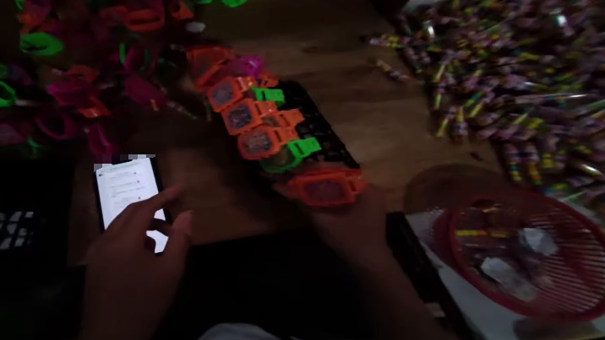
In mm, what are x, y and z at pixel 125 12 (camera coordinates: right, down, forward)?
(-249, -304, 301)

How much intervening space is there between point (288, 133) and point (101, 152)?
8.57 inches

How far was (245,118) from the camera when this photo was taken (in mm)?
220

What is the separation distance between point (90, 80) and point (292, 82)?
0.888 ft

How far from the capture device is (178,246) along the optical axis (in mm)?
190

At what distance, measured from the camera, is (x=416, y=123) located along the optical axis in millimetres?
370

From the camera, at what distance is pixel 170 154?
29.3cm

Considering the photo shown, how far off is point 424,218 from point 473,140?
139 mm

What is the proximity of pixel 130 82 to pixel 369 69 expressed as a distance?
12.61 inches

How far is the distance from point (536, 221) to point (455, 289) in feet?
0.46

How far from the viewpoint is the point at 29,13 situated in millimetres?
256

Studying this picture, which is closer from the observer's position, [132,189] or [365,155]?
[132,189]

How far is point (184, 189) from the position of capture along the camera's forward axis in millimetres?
285

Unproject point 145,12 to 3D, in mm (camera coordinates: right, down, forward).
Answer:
(-224, -310, 315)

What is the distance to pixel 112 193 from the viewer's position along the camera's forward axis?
26.0 cm

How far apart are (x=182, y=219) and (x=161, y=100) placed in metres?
0.21

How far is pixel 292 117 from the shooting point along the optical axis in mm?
225

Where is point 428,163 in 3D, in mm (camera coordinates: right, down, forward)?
(137, -14, 359)

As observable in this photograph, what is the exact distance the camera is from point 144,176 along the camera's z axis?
0.27 m

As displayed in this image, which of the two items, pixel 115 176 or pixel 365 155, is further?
pixel 365 155
